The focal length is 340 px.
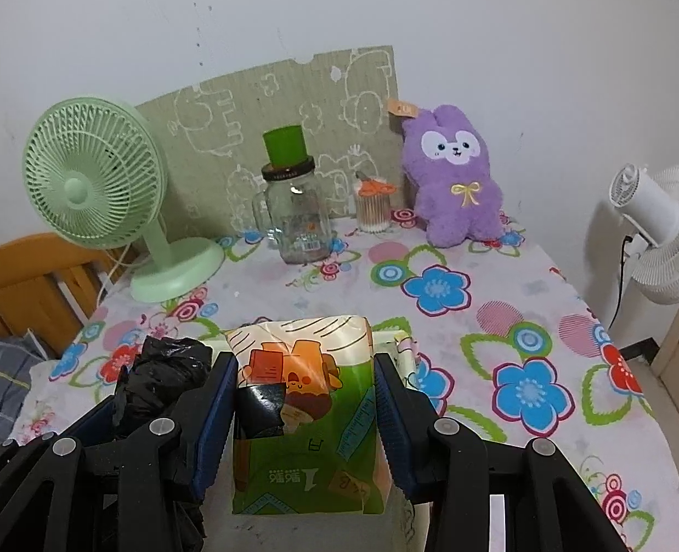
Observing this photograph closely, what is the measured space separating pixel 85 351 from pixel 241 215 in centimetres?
35.6

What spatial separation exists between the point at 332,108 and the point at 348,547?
21.49 inches

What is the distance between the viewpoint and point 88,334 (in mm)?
404

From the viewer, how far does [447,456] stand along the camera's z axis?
68mm

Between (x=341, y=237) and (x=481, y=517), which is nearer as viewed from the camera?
(x=481, y=517)

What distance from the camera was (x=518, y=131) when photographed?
0.507 metres

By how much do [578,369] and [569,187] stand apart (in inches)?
18.79

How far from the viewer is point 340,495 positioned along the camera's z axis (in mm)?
93

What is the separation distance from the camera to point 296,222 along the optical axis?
437 mm

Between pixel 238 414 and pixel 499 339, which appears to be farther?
pixel 499 339

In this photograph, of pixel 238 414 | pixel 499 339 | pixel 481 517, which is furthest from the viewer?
pixel 499 339

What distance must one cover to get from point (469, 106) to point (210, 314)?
516 mm

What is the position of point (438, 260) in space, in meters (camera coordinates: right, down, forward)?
(0.131, -0.020, 0.434)

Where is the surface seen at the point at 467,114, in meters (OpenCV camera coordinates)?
(0.220, -0.267, 0.494)

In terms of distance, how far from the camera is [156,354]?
0.452 ft

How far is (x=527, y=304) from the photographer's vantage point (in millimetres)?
338

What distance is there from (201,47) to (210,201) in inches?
10.87

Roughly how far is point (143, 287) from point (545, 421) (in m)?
0.543

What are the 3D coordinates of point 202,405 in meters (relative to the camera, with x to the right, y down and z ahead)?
(-0.037, 0.036, 0.083)

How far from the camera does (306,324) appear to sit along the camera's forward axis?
113 mm

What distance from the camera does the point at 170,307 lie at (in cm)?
43.7

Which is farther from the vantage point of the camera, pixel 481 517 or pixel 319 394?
pixel 319 394

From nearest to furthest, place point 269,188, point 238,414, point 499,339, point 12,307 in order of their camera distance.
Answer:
point 238,414 < point 499,339 < point 269,188 < point 12,307
